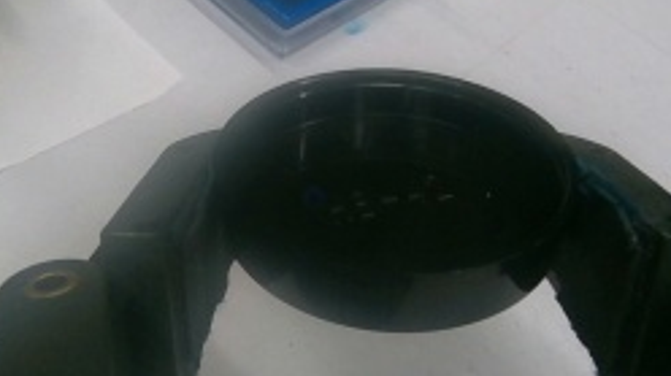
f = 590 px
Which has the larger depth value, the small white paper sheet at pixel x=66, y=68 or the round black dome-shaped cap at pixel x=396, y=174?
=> The small white paper sheet
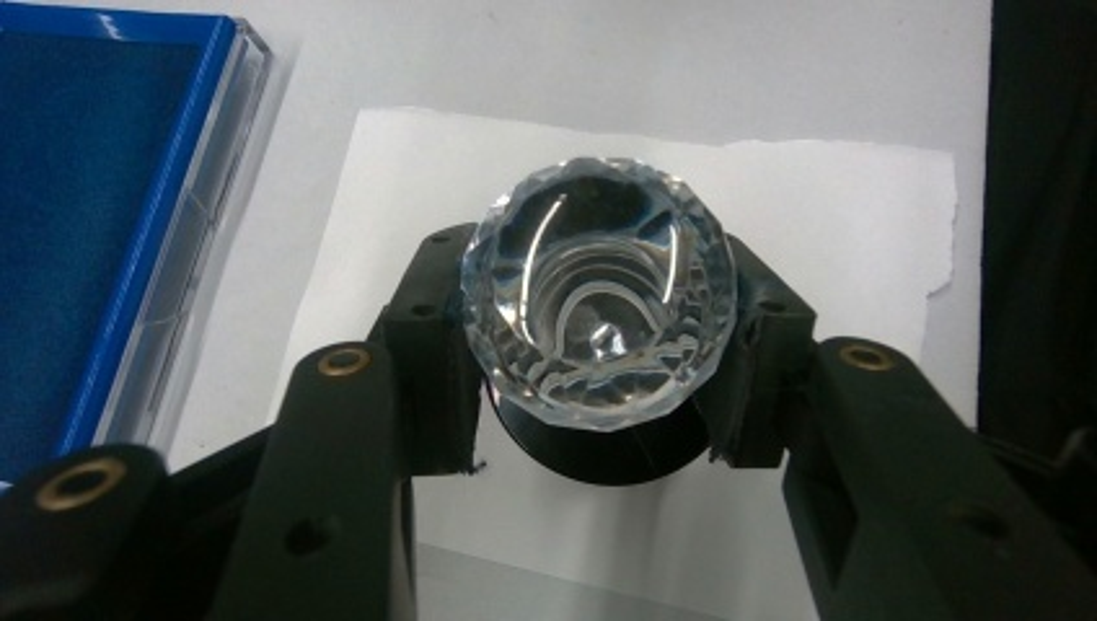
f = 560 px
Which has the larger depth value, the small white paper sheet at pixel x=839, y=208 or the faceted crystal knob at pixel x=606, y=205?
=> The small white paper sheet
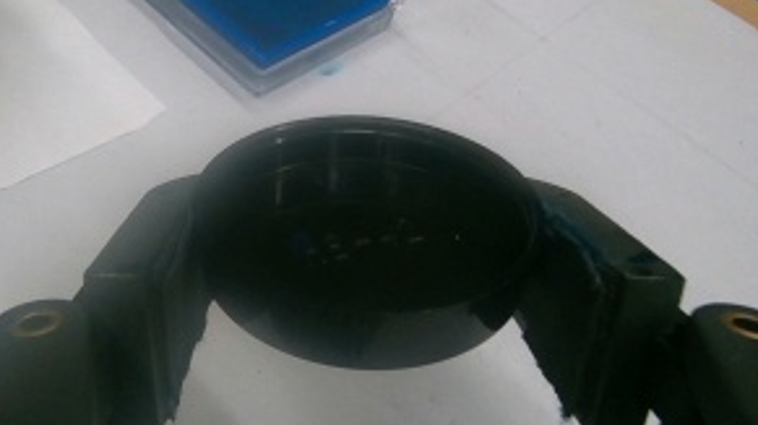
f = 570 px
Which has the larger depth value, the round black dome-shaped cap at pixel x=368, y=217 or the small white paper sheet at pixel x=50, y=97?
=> The small white paper sheet
